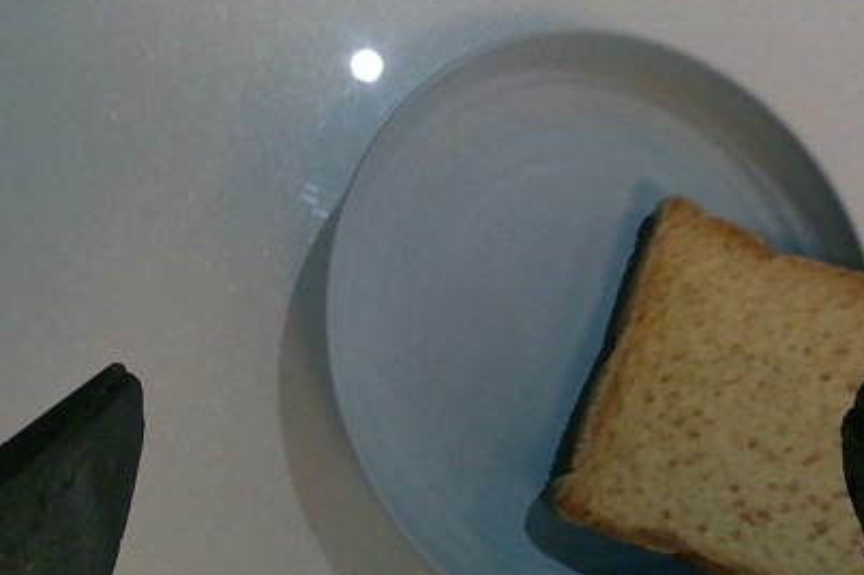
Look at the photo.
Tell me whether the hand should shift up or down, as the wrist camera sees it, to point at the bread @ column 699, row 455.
down

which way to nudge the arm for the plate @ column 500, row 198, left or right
right

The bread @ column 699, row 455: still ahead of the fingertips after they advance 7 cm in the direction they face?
yep

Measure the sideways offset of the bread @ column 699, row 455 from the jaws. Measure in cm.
8.0 cm right

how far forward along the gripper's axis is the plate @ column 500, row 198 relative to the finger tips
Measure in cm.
18.3 cm

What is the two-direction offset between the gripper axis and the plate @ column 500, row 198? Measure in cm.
2.3 cm right; 7.1 cm down

